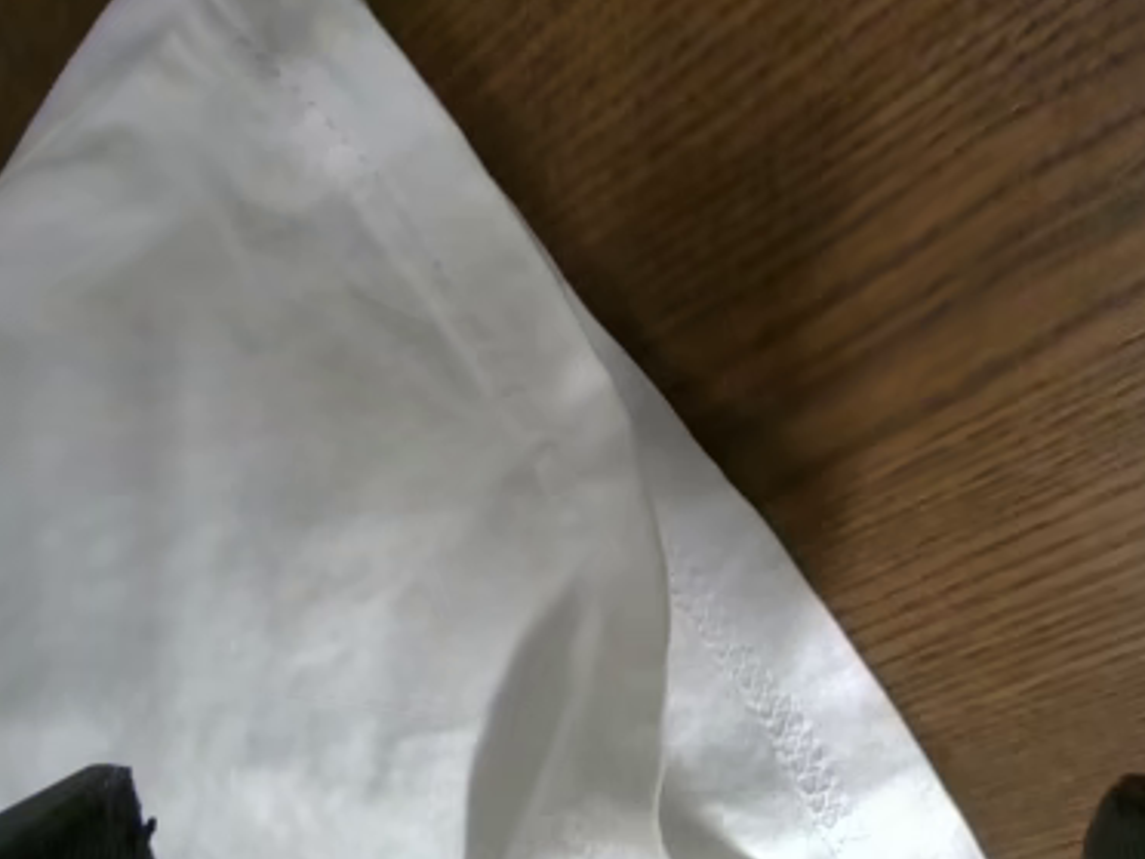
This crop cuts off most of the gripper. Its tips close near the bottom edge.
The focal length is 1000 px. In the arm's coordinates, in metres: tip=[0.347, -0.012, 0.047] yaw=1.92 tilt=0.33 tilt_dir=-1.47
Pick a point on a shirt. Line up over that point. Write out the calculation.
Shirt: at (260, 524)
Going straight down, the gripper lands at: (740, 573)
Error right in the image ≈ -0.078 m
Error up in the image ≈ -0.001 m
Image right, in the arm's axes = (cos(yaw), sin(yaw)) = (cos(1.92), sin(1.92)) = (-0.342, 0.940)
Image up, in the arm's axes = (-sin(yaw), cos(yaw)) = (-0.940, -0.342)
Move = error right * image right + error up * image up = -0.078 * (-0.342, 0.940) + (-0.001) * (-0.940, -0.342) = (0.028, -0.073) m
New position = tip + move = (0.347, -0.012) + (0.028, -0.073) = (0.375, -0.085) m
Distance to move = sqrt(0.028^2 + (-0.073)^2) = 0.078 m
Lined up already (within 0.02 m)? 0.078 >= 0.02, so no
